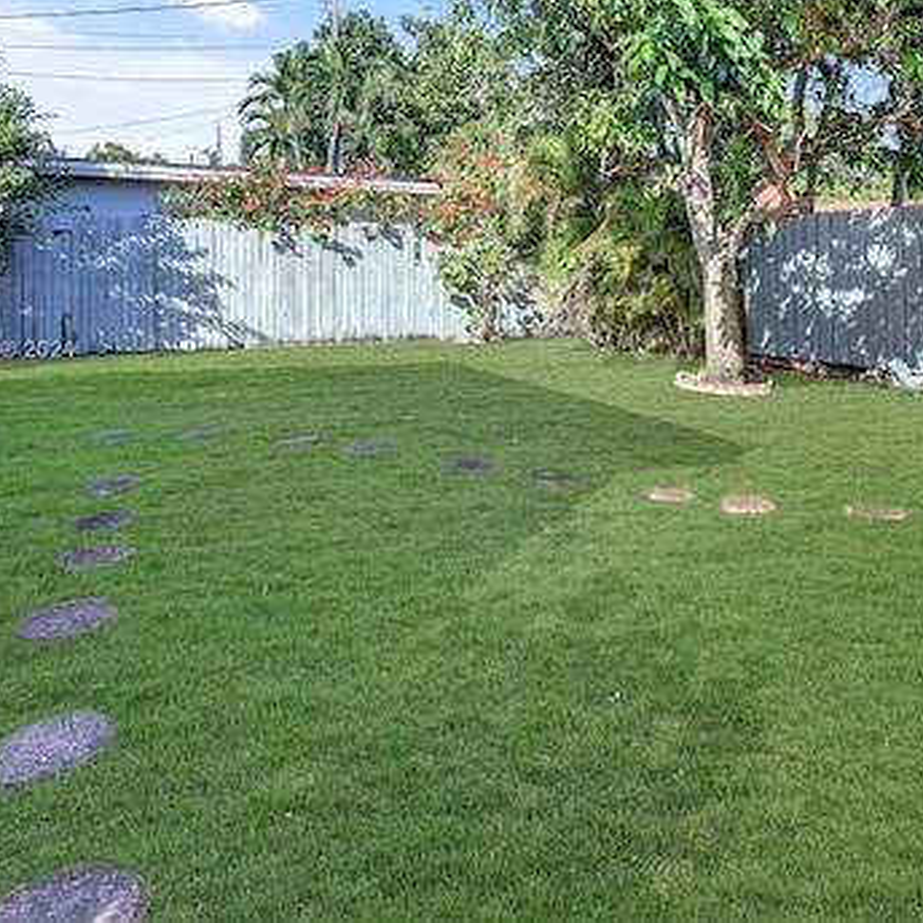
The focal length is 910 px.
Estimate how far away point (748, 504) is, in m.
4.789
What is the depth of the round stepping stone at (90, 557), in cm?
387.2
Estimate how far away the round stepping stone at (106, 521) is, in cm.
435.9
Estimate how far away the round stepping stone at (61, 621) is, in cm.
323.2
